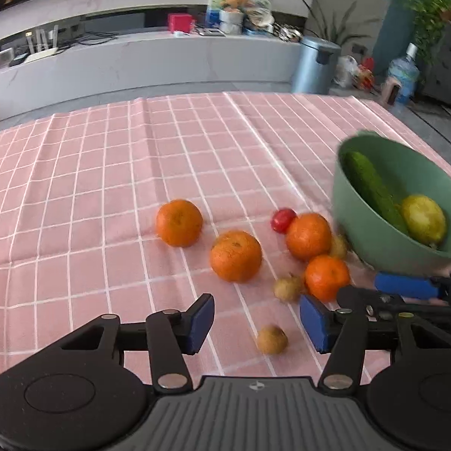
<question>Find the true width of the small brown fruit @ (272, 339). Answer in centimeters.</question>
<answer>2.4 cm</answer>
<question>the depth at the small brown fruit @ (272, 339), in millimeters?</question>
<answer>202 mm</answer>
